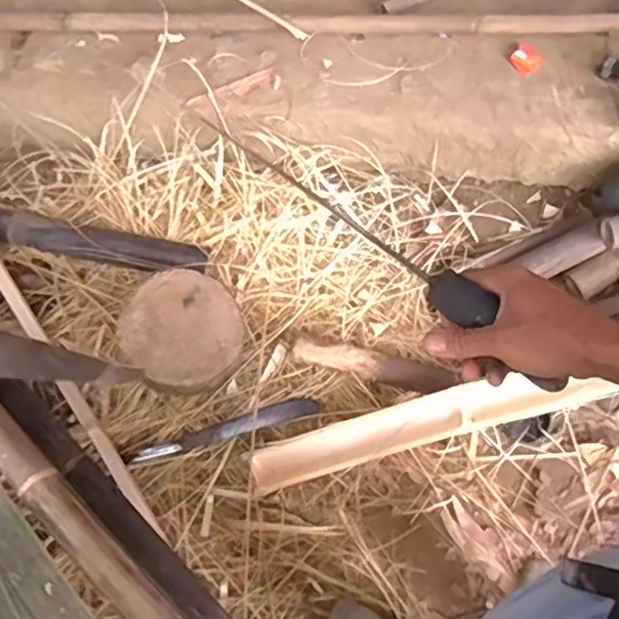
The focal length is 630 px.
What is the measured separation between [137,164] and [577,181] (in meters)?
1.064

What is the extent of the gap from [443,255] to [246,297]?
1.558ft

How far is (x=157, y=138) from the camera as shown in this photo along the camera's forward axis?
153.6 centimetres

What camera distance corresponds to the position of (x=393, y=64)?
1458 mm

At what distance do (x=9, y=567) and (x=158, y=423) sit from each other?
478 millimetres

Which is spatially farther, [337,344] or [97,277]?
[97,277]

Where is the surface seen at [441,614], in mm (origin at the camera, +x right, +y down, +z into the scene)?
(260, 593, 1241)

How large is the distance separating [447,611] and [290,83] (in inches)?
47.18

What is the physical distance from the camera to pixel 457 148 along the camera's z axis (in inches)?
56.08

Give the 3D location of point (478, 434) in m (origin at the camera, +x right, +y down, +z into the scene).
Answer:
(0.361, 0.264, 1.329)

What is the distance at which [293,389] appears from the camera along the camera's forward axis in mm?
1430

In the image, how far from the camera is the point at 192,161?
5.070 ft

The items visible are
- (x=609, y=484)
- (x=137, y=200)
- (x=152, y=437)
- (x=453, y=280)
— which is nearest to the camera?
(x=453, y=280)

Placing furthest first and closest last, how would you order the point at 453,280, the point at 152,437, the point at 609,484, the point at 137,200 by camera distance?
the point at 137,200
the point at 152,437
the point at 609,484
the point at 453,280

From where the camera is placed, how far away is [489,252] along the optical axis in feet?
4.864

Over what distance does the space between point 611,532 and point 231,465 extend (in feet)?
2.606

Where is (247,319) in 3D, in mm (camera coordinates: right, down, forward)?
(-139, 20, 1468)

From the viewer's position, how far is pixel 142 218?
1.570 meters

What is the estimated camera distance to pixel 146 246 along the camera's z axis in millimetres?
1499

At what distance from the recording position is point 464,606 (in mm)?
1245

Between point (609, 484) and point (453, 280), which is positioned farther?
point (609, 484)

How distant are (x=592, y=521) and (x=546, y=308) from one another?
100.5 centimetres
